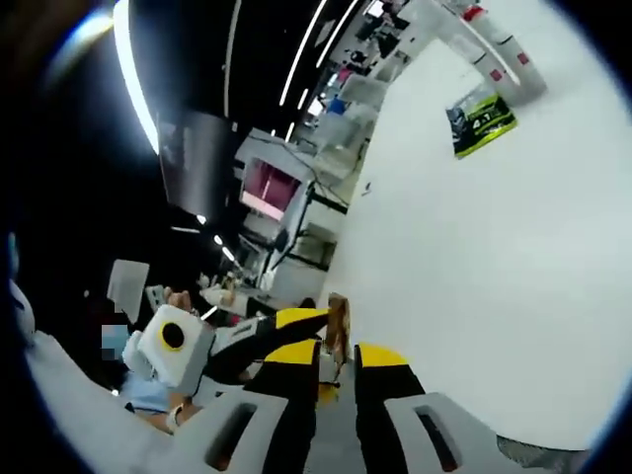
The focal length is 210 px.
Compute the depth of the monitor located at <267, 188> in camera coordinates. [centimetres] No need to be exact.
Its depth is about 76 centimetres.
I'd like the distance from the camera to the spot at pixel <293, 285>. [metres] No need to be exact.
Close to 1.82 metres.
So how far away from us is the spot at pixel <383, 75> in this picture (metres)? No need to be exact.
Depth: 1.66 metres.
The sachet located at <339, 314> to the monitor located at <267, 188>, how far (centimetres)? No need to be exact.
Roughly 73 centimetres.
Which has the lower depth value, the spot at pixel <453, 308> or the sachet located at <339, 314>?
I'd say the sachet located at <339, 314>.
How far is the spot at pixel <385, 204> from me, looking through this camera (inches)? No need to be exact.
Estimated at 16 inches.
